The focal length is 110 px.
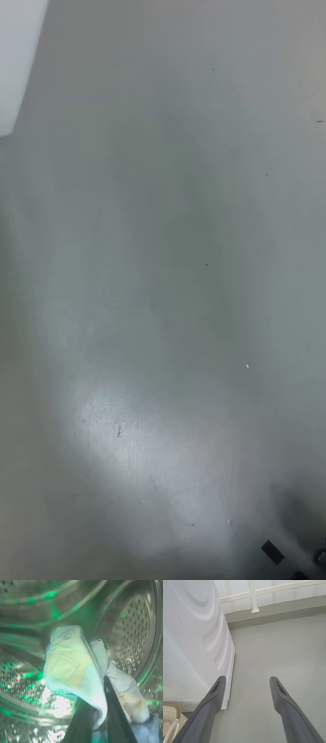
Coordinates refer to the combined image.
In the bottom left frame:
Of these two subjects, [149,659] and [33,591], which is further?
[149,659]

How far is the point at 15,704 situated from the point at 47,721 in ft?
0.339

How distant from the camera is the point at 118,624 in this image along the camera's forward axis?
0.928ft

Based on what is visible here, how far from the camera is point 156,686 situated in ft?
0.909

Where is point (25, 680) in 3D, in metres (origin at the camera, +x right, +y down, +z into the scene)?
(-0.151, 0.054, 0.332)

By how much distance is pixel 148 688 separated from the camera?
0.302 meters

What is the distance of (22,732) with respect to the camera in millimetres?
305

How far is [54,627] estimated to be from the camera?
0.276m

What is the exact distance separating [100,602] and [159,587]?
15.1 cm

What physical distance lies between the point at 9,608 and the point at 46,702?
26.1 centimetres

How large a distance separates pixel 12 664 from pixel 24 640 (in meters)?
0.075

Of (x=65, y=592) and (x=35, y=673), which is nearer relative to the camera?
(x=65, y=592)

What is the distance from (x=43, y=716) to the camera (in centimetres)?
36.0

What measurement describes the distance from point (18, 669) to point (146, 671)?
0.366 meters

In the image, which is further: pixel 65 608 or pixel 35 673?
pixel 35 673

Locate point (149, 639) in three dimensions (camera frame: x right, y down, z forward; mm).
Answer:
(196, -66, 301)

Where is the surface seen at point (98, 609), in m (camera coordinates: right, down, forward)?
(0.039, -0.120, 0.259)

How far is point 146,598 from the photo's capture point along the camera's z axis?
0.859 feet

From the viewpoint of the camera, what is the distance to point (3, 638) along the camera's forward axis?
28.5 centimetres

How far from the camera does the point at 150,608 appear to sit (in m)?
0.270

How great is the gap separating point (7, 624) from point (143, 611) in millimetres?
324
